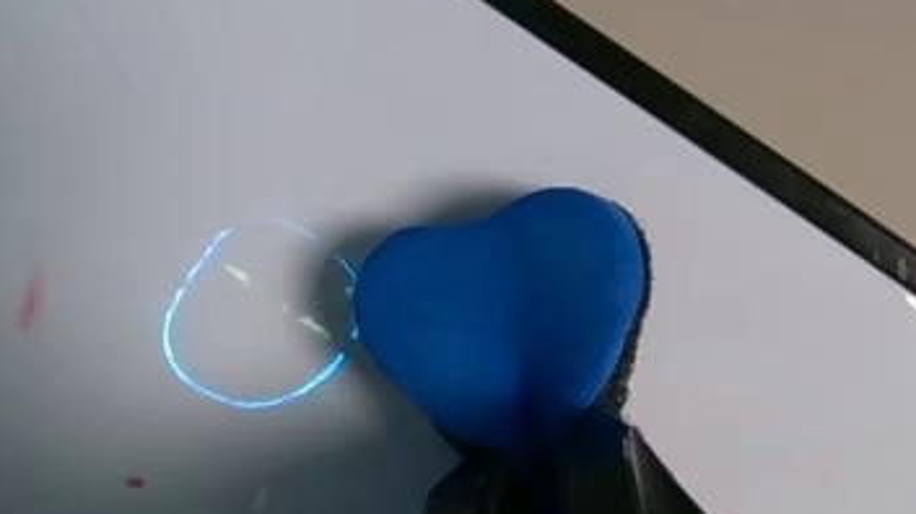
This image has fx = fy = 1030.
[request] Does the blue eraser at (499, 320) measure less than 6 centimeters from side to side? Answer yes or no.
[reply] Yes
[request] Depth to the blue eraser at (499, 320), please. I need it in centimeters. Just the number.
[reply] 13.4
